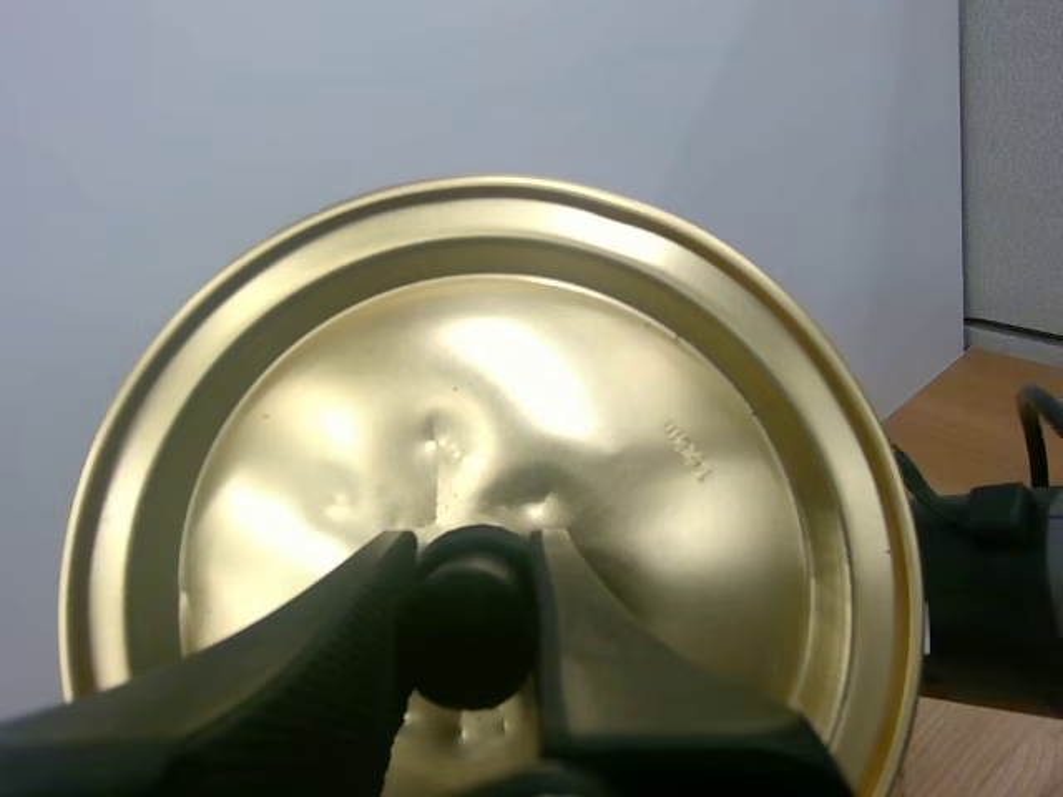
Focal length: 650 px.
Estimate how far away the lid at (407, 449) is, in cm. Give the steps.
Real span ≈ 16.6 cm
Opposite edges: (110, 413), (906, 511)
Span in pixels = √((906 - 110)² + (511 - 413)²) = 802 px
Distance = focal length × real span / span in pixels = 650 × 16.6 / 802 = 13.5 cm
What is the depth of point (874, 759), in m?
0.123
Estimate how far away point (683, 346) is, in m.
0.139
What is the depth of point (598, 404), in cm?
13.8
